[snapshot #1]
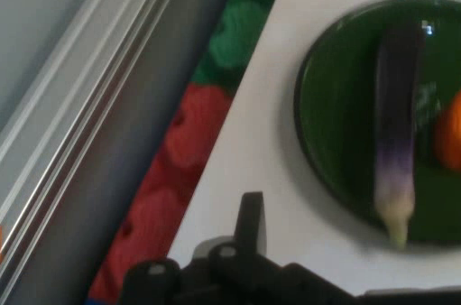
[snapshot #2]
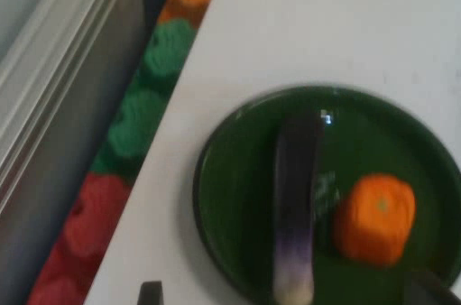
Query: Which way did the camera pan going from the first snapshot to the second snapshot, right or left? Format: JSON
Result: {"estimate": "right"}
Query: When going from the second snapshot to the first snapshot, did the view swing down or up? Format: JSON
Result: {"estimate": "down"}
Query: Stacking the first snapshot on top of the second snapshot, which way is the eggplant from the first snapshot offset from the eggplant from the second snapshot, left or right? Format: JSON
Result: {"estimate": "right"}
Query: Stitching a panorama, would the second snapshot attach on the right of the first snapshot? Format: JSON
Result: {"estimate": "yes"}
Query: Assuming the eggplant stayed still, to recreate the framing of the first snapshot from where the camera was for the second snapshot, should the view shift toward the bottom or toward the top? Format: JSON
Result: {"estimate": "toward the bottom"}
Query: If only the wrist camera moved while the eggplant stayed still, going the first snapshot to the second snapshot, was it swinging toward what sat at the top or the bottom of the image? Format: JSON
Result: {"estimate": "the top"}
